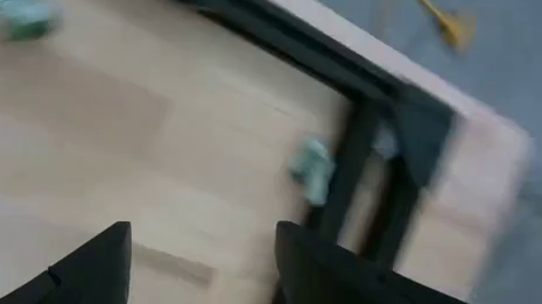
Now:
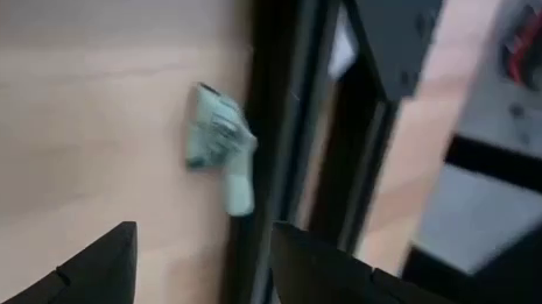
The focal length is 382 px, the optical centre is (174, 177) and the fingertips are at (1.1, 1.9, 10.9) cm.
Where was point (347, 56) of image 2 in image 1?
[393, 151]
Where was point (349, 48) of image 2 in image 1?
[394, 146]
